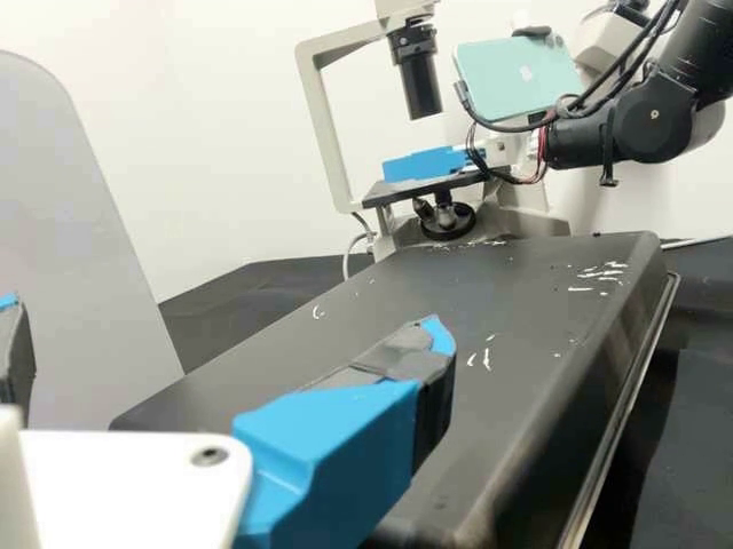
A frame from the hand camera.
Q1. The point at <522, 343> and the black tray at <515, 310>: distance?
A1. Somewhere around 0.045 m.

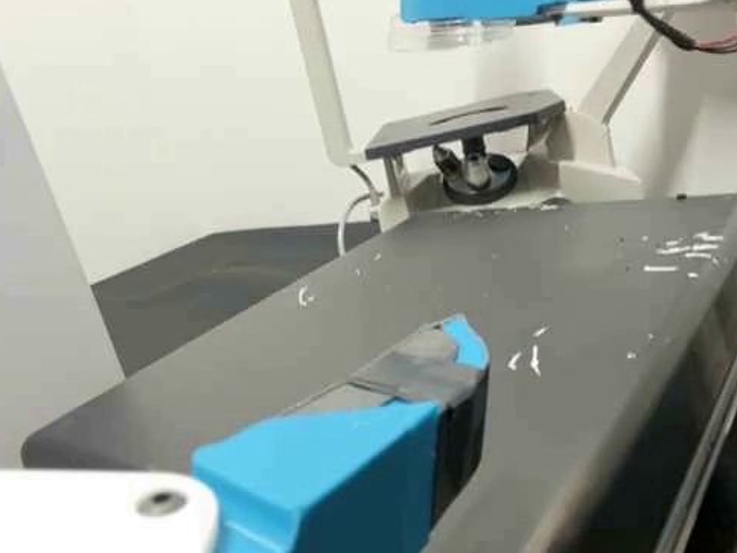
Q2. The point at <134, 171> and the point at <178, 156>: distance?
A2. Somewhere around 0.080 m.

